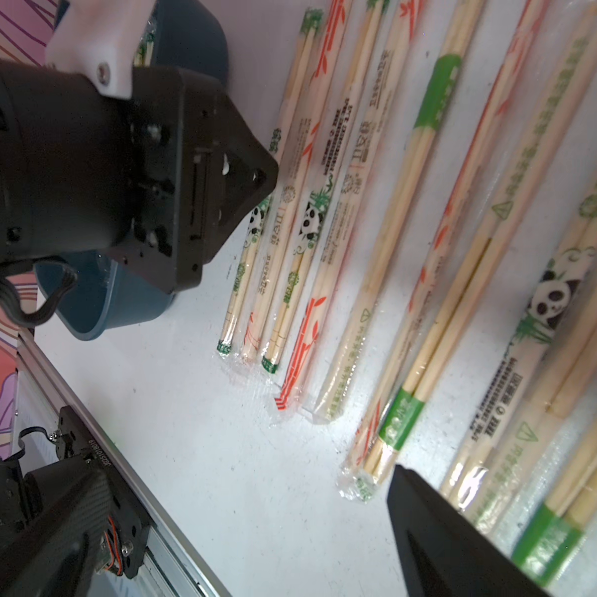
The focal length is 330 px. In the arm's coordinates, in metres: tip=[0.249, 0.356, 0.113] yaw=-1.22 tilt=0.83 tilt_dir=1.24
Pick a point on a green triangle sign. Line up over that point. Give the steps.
Green triangle sign: at (525, 434)
Where the gripper would land: (376, 413)
Gap right in the picture ≈ 0.057 m
Gap up in the picture ≈ 0.002 m
Picture right, in the arm's axes = (cos(yaw), sin(yaw)) = (cos(-1.22), sin(-1.22)) = (0.344, -0.939)
Picture up, in the arm's axes = (-sin(yaw), cos(yaw)) = (0.939, 0.344)
Move = gap right × picture right + gap up × picture up = 0.057 × (0.344, -0.939) + 0.002 × (0.939, 0.344) = (0.021, -0.053) m
Target = tip + move = (0.249, 0.356) + (0.021, -0.053) = (0.270, 0.303) m
Length of the move = √(0.021² + (-0.053)²) = 0.057 m
Lined up before the move (within 0.02 m)? 0.057 ≥ 0.02, so no
